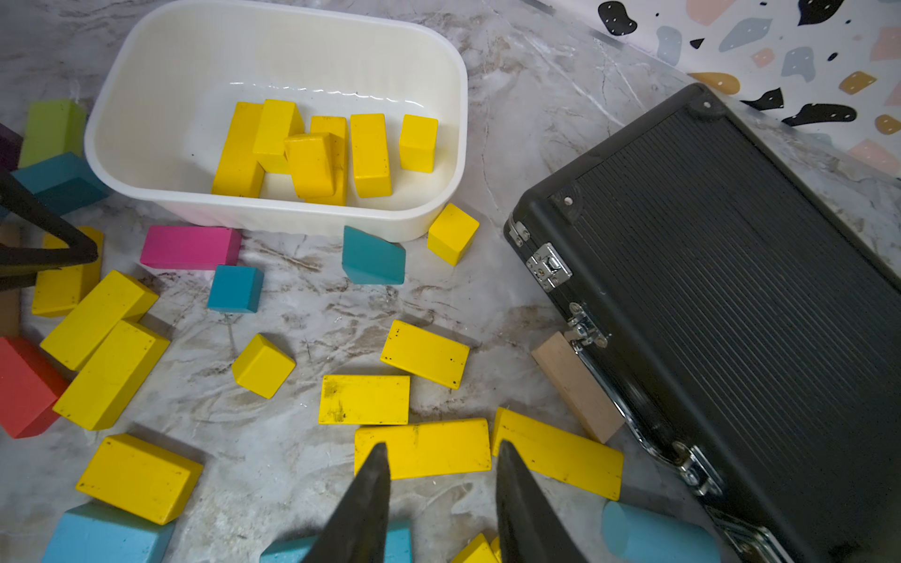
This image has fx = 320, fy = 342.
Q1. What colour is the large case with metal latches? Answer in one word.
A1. Black

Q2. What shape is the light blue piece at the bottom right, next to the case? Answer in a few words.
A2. A cylinder

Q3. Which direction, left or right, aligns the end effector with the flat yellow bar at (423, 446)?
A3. left

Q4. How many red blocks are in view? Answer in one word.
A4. One

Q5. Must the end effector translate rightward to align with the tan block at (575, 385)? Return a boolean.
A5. true

